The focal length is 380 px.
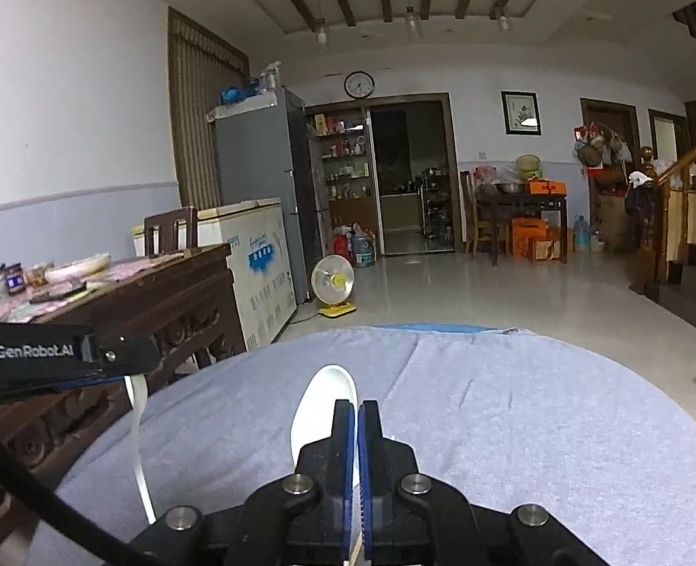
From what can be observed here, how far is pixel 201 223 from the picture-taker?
1.625 meters

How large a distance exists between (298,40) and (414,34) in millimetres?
1563

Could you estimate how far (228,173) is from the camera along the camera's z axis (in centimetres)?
282.0

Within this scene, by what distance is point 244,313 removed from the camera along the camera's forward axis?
6.137 ft

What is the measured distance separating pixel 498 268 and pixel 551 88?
250.2cm

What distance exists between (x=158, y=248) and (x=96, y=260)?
0.628 m

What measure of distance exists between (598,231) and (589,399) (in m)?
4.544

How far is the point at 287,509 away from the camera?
0.221ft

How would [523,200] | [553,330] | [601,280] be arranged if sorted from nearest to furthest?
1. [553,330]
2. [601,280]
3. [523,200]

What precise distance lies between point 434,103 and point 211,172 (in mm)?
2815

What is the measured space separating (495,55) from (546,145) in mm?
1276

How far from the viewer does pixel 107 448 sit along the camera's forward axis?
413 mm

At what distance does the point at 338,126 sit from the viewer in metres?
4.366

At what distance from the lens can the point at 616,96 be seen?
349.1 centimetres

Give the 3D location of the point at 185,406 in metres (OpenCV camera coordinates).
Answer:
(-0.255, 0.189, 0.522)

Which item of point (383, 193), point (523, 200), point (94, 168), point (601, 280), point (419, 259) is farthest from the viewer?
point (383, 193)

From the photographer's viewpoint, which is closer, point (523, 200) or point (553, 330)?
point (553, 330)

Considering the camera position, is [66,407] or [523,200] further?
[523,200]

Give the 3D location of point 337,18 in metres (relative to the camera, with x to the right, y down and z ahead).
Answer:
(-0.113, -2.665, 3.068)

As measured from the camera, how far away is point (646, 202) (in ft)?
7.102

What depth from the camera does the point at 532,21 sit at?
2913 millimetres

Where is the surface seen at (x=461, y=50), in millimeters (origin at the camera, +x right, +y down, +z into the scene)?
(1347, -2828, 3734)

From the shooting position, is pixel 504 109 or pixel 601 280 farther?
pixel 504 109
